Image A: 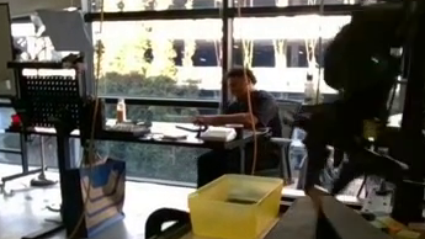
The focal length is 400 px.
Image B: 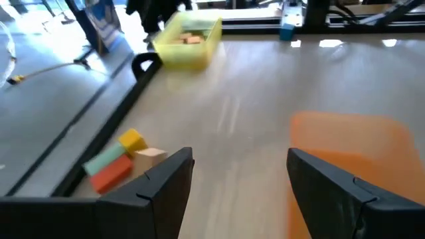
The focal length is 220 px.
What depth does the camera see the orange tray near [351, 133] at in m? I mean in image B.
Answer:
0.28
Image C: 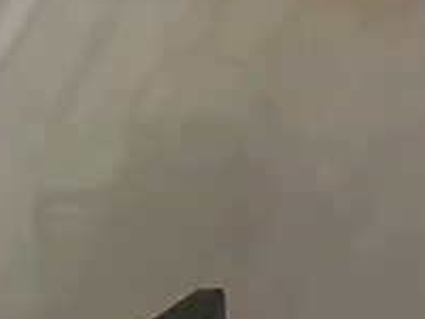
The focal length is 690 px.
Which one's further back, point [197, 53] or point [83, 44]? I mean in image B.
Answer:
point [83, 44]
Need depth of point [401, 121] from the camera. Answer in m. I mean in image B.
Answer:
0.33
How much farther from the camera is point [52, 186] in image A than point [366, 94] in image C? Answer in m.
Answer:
3.76
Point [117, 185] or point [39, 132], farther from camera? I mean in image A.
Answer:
point [117, 185]
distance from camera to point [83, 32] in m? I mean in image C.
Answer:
0.22
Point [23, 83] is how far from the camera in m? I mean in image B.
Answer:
2.31
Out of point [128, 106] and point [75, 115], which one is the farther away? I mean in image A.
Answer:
point [128, 106]
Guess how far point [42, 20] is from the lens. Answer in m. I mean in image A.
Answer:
3.58
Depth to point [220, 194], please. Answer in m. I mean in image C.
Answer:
0.22
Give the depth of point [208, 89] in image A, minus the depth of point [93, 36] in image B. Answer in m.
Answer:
0.92
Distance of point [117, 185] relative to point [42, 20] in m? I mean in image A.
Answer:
1.53
